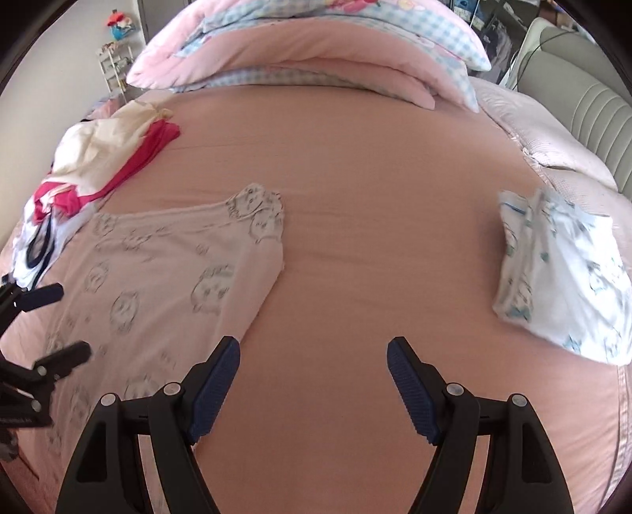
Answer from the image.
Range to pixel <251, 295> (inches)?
Roughly 7.0 inches from the viewpoint.
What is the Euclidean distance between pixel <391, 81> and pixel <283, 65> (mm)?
259 millimetres or so.
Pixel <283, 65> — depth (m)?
Roughly 0.425 metres from the viewpoint.
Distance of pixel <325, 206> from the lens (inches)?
Roughly 9.3 inches from the viewpoint.
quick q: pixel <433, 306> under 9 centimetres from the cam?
no
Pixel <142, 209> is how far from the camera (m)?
That's 0.255 metres.
